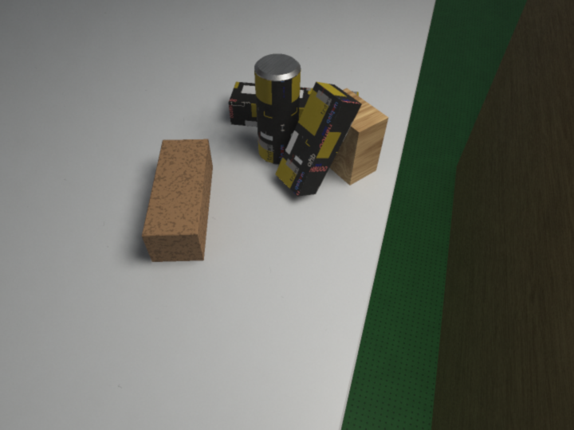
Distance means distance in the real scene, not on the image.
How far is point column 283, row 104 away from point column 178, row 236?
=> about 0.192 meters
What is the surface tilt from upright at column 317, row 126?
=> about 27 deg
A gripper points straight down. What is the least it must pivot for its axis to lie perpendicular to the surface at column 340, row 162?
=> about 90 deg
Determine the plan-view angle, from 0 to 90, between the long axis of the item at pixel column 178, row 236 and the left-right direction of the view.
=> about 88 deg
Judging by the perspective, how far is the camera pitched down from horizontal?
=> about 50 deg
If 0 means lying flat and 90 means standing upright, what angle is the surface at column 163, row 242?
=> about 90 deg
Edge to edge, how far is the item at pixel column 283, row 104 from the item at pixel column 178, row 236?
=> about 0.064 meters
